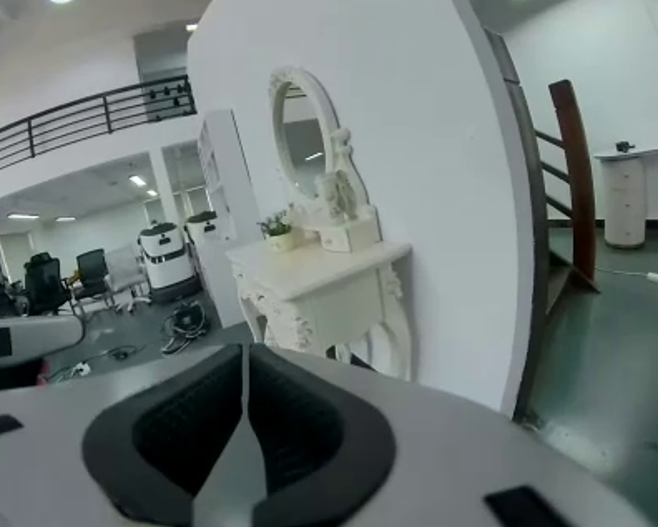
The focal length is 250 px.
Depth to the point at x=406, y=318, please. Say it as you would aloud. Eighty-nine centimetres
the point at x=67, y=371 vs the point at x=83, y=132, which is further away The point at x=83, y=132
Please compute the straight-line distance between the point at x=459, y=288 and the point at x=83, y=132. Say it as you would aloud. Five hundred seven centimetres
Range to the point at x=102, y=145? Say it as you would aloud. Two hundred sixty centimetres
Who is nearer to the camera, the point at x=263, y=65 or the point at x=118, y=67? The point at x=263, y=65
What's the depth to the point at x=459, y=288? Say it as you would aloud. Seventy-two centimetres
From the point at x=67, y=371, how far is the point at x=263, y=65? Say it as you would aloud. Two hundred ninety-four centimetres
